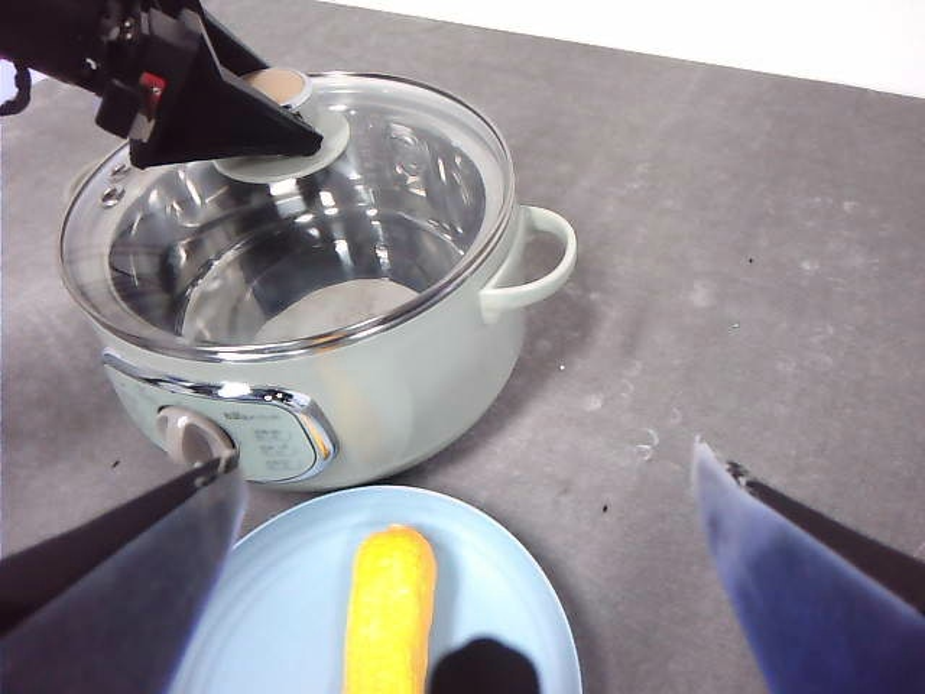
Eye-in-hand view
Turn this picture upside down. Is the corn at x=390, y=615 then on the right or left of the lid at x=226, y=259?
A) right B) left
B) left

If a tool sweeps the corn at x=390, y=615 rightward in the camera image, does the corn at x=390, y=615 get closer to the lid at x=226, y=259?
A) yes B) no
B) no

